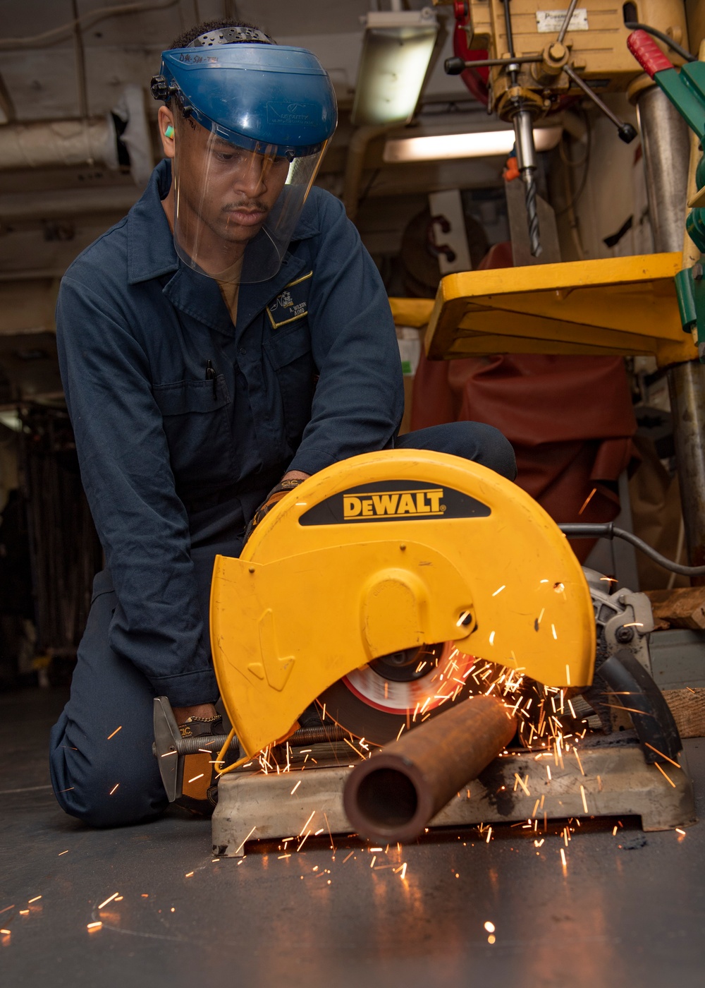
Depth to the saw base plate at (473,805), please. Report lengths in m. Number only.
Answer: 1.38
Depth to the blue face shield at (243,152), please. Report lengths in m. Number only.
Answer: 1.62
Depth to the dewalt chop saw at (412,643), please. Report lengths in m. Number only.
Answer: 1.39
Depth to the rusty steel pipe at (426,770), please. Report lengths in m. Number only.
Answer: 1.11
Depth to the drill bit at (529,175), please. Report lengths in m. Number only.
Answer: 2.22
